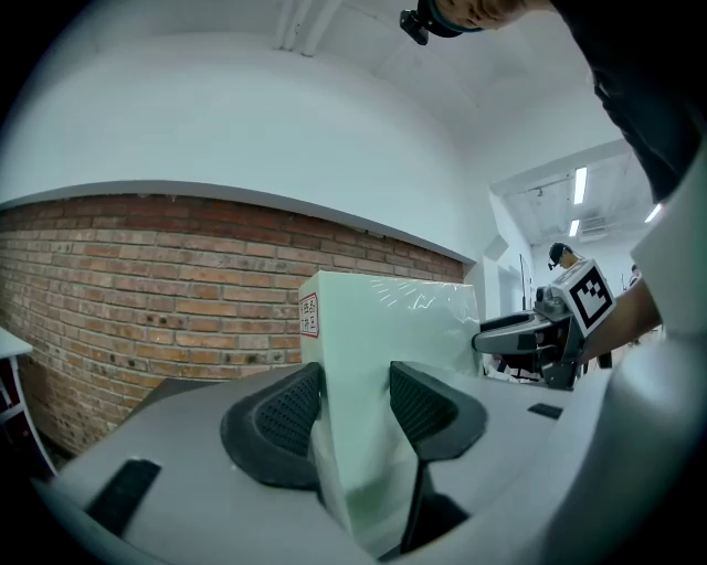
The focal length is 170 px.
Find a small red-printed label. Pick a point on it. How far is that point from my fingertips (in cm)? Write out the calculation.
Where the fingertips would meet: pixel (365, 357), depth ≈ 11.0 cm
Small red-printed label: pixel (307, 305), depth ≈ 11.9 cm
Ahead = object depth - fingertip depth = 11.9 - 11.0 = 0.9 cm
Right of the fingertips ≈ -4.2 cm
Down from the fingertips ≈ -3.6 cm
Straight-line distance = sqrt(ahead^2 + right^2 + down^2) = sqrt(0.9^2 + (-4.2)^2 + (-3.6)^2) = 5.6 cm
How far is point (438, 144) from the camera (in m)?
1.213
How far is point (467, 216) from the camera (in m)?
1.234
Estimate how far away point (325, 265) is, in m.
0.717
